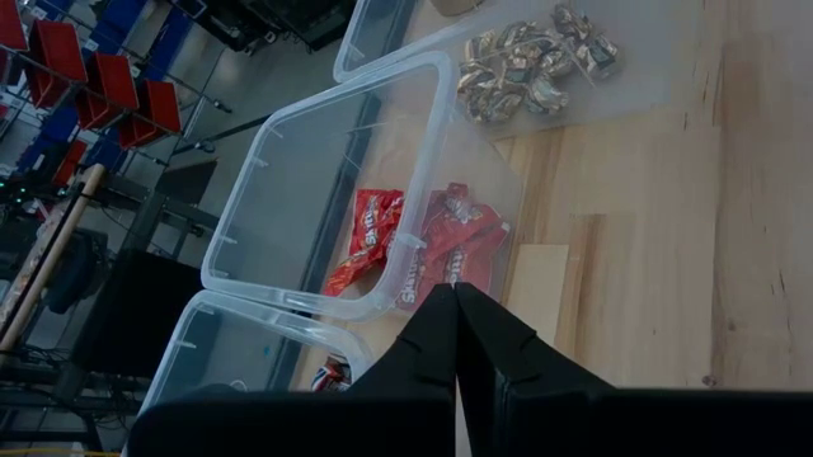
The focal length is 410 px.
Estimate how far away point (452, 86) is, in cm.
27.5
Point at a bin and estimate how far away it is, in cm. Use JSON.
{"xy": [281, 221], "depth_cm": 44.9}
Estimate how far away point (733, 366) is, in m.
0.229
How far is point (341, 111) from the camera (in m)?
0.393
